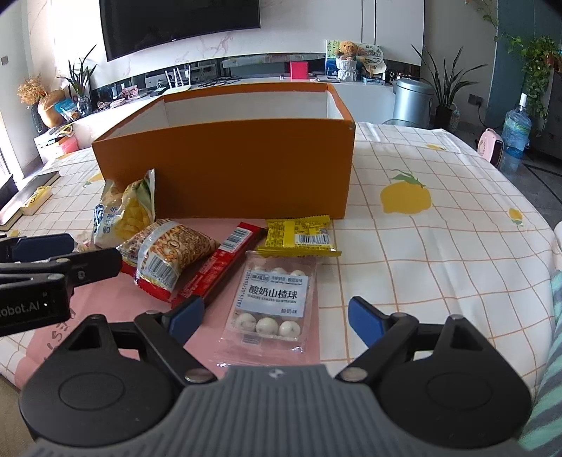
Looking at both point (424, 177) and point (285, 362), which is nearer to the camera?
point (285, 362)

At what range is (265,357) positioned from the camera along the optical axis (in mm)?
181

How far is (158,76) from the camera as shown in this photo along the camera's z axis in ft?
5.158

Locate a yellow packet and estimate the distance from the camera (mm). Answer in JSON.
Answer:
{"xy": [299, 237], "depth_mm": 234}

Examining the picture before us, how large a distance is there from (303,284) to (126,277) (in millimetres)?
182

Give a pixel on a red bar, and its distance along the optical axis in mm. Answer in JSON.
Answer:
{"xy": [225, 260], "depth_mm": 233}

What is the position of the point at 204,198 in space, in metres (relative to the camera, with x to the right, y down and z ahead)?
(-0.084, -0.044, 0.283)

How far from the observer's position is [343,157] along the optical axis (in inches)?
9.49

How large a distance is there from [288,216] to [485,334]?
24.3 centimetres

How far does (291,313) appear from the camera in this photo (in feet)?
0.629

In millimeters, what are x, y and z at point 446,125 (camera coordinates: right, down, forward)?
(1253, -838, 1552)

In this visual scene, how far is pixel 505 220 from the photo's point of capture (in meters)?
0.285

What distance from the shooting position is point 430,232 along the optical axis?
0.272 metres

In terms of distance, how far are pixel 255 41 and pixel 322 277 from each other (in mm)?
1854

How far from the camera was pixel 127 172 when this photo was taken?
26.1cm

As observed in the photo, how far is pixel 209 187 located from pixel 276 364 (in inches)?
7.47

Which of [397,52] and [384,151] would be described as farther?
[397,52]

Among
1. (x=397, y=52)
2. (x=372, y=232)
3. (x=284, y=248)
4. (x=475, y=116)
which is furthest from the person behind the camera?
(x=475, y=116)

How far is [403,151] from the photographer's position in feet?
1.416

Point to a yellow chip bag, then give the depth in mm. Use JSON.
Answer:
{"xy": [123, 214], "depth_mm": 231}

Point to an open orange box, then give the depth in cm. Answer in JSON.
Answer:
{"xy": [225, 169], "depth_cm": 25.7}

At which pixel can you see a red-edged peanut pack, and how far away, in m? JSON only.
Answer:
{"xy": [165, 257], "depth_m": 0.198}
